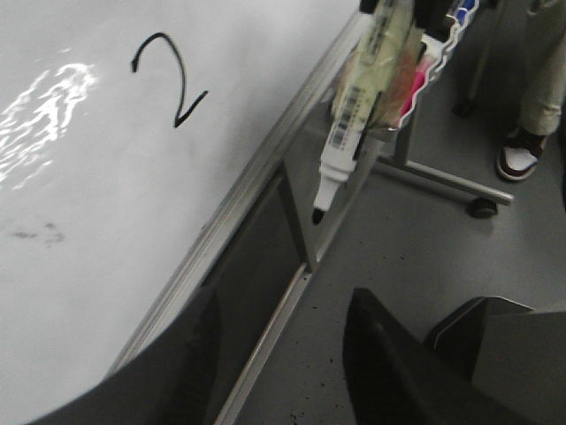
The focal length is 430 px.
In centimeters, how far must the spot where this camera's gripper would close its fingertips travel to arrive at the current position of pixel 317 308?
102.5

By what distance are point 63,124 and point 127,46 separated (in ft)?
0.197

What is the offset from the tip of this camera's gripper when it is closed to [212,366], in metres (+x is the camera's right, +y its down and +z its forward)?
(-0.016, 0.007, -0.015)

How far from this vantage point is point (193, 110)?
28.5 centimetres

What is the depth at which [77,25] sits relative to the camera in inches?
9.55

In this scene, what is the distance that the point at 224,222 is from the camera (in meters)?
0.296

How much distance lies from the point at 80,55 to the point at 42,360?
166mm

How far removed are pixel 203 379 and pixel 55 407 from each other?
193 mm

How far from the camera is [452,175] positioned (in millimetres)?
1228

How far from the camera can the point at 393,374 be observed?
7.6 cm

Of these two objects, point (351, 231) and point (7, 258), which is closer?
point (7, 258)

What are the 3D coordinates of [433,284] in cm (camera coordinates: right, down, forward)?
(38.1, 22.8, 111.2)

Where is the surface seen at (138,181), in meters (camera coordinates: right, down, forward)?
(-0.087, -0.008, 0.263)

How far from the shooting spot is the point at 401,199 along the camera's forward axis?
4.069 feet

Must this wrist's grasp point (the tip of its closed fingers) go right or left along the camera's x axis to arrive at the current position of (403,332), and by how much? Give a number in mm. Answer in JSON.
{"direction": "right", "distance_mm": 25}

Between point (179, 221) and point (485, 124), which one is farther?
point (485, 124)

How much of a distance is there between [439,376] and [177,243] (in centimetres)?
22.5

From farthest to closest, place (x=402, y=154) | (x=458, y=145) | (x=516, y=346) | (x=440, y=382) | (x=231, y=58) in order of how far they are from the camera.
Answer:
(x=458, y=145)
(x=402, y=154)
(x=516, y=346)
(x=231, y=58)
(x=440, y=382)

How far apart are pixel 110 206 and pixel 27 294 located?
0.199 ft

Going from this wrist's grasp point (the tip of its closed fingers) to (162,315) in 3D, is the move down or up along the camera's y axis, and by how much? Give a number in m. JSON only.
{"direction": "down", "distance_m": 0.041}

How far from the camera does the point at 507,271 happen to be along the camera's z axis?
111.3 centimetres

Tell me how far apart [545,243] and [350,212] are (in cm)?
50.1

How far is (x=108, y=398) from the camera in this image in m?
0.065

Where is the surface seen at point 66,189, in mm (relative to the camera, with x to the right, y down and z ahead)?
(-118, -3, 240)

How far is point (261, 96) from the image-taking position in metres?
0.318

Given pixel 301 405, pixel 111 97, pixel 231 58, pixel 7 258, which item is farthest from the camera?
pixel 301 405

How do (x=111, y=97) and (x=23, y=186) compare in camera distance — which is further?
(x=111, y=97)
